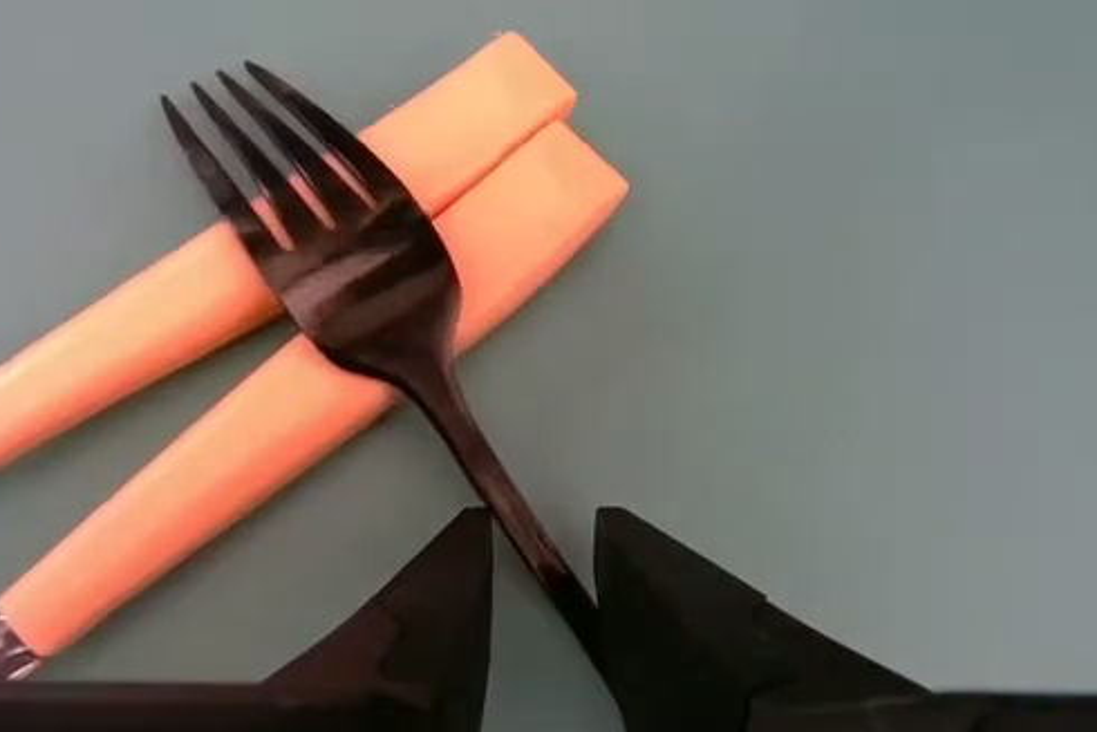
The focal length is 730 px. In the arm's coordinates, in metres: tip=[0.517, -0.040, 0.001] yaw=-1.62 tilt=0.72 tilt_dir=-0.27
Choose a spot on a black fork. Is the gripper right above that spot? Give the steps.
Black fork: pixel (336, 254)
Spot straight below the gripper: (539, 536)
Offset right in the image ≈ -0.032 m
Offset up in the image ≈ 0.038 m
Image right, in the arm's axes = (cos(yaw), sin(yaw)) = (cos(-1.62), sin(-1.62)) = (-0.049, -0.999)
Image up, in the arm's axes = (-sin(yaw), cos(yaw)) = (0.999, -0.049)
Move = offset right × image right + offset up × image up = -0.032 × (-0.049, -0.999) + 0.038 × (0.999, -0.049) = (0.040, 0.030) m
New position = tip + move = (0.517, -0.040) + (0.040, 0.030) = (0.557, -0.010) m
Length of the move = √(0.040² + 0.030²) = 0.050 m
Lined up (within 0.02 m)? 0.050 ≥ 0.02, so no
